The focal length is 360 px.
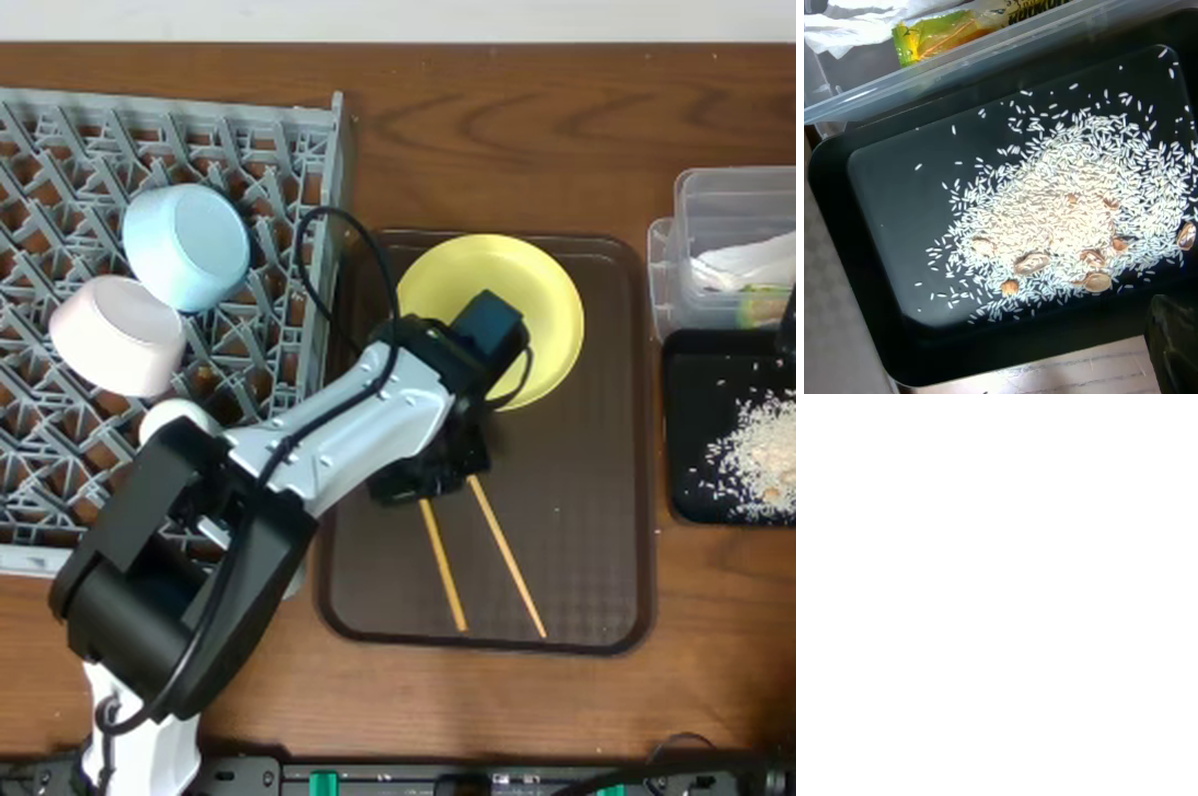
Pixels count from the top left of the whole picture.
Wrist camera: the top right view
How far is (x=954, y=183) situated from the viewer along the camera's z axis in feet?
0.86

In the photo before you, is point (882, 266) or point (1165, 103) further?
point (882, 266)

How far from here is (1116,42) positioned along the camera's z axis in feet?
0.79

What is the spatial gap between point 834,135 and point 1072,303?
0.21m

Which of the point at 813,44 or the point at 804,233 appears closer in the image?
the point at 813,44

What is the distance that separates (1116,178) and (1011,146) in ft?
0.26

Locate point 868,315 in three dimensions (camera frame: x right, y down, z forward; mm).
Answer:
(-95, 85, 245)

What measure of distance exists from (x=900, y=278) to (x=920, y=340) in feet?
0.18

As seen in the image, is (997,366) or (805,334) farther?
(805,334)

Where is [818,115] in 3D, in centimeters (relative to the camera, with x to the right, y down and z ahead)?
(-8.6, -3.9, 15.9)

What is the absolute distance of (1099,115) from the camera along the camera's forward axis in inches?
10.03

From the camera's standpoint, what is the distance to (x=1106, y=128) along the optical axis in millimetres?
256

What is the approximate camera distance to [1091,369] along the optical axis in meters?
0.29

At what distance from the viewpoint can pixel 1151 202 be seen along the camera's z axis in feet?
0.87

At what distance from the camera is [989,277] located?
276 millimetres

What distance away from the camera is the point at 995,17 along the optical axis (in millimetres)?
221

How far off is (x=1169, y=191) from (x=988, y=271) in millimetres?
143
